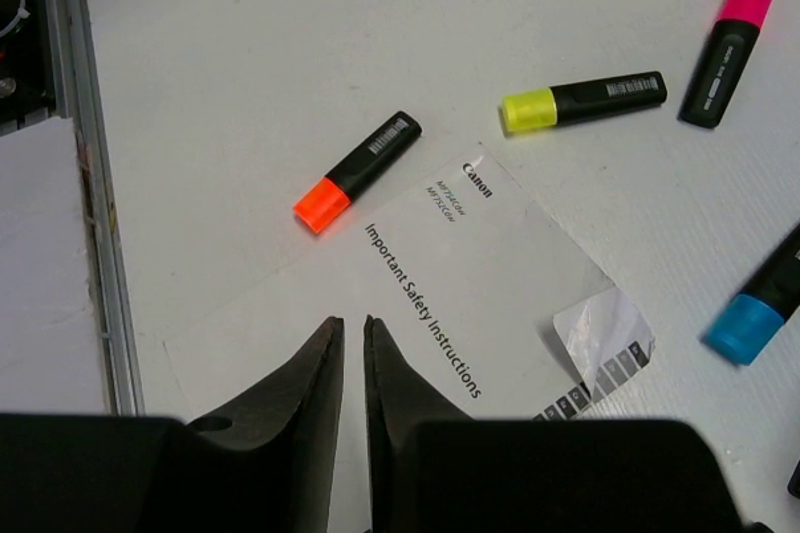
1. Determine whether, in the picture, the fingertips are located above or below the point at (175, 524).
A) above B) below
A
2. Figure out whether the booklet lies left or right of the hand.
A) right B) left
A
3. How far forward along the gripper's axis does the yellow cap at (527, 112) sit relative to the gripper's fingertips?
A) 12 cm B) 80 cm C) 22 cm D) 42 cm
C
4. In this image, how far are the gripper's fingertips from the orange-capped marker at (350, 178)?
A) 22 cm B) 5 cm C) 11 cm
A
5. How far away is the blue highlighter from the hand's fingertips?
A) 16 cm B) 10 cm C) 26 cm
C
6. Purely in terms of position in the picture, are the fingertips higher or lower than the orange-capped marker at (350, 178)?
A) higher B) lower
B
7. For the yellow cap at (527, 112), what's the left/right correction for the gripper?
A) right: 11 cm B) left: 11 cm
A
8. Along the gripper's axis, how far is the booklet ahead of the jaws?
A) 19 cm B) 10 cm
B
